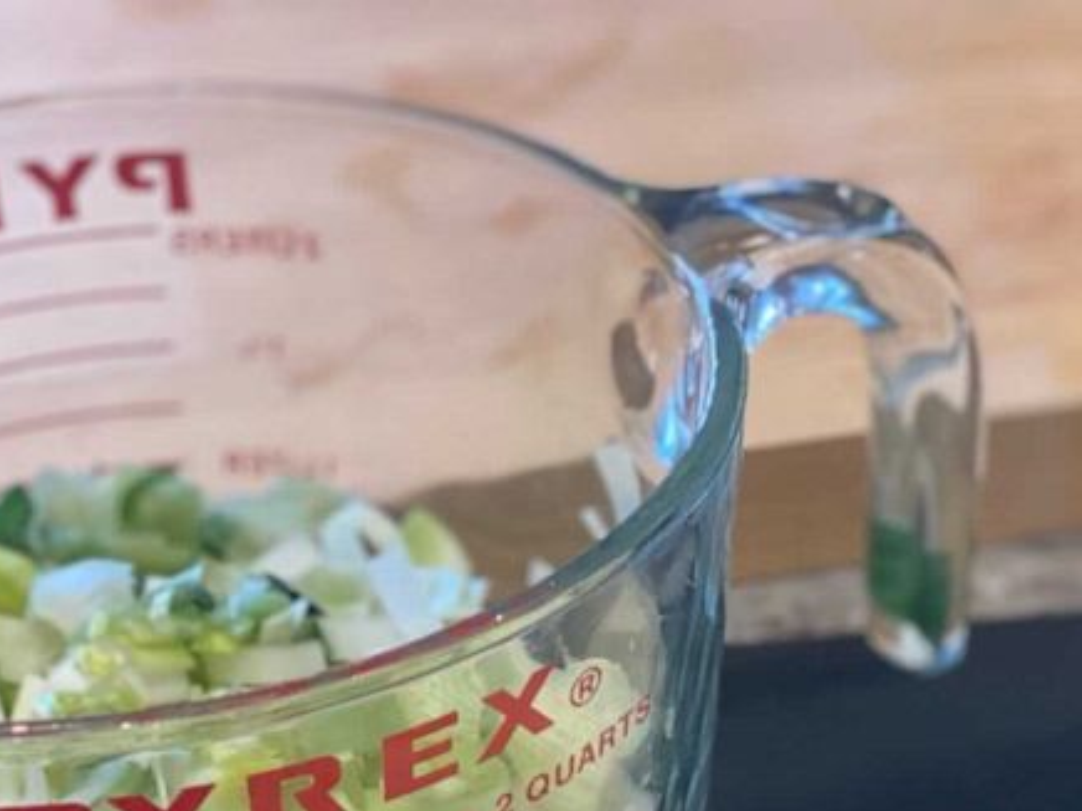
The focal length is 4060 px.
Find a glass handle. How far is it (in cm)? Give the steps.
Position in the image: (907, 373)
Endpoints: (773, 179), (961, 655)
Span in the image = √((961 - 773)² + (655 - 179)²) = 512 px
Real span ≈ 7.7 cm
Distance from the camera = focal length × real span / span in the image = 4060 × 7.7 / 512 = 61.1 cm
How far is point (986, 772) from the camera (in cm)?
69.5
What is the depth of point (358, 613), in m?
0.648
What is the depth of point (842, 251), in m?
0.602
